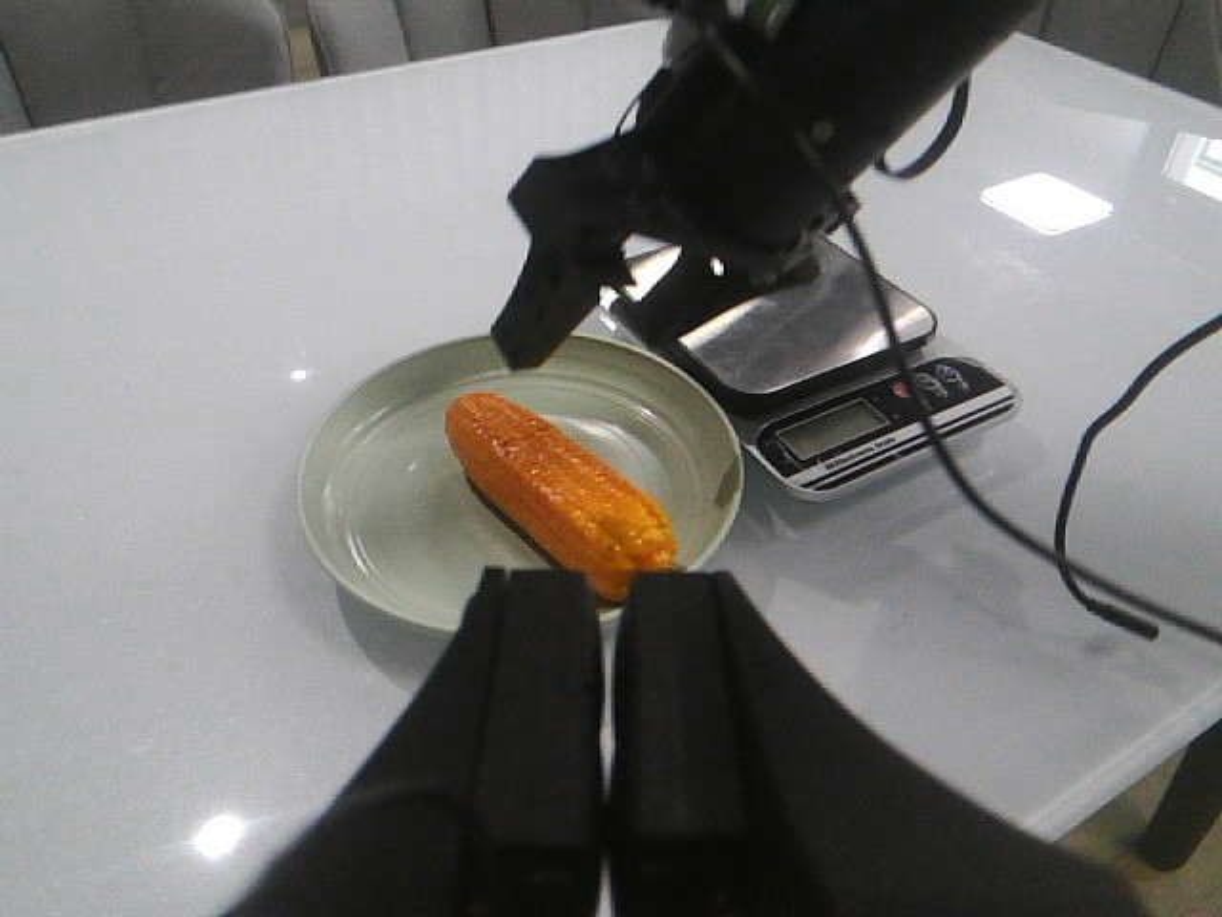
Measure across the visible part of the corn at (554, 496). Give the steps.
Actual size ~ 4.5 cm
Edges: (525, 536), (589, 450)
Size in the image = sqrt((589 - 525)**2 + (536 - 450)**2) = 107 px
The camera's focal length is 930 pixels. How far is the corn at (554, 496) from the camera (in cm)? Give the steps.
Distance from the camera = focal length * actual size / size in the image = 930 * 4.5 / 107 = 39.1 cm
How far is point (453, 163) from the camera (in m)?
0.730
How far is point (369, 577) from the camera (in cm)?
39.0
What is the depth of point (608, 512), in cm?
37.2
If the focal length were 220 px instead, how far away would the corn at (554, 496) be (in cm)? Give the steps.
Distance from the camera = focal length * actual size / size in the image = 220 * 4.5 / 107 = 9.3 cm
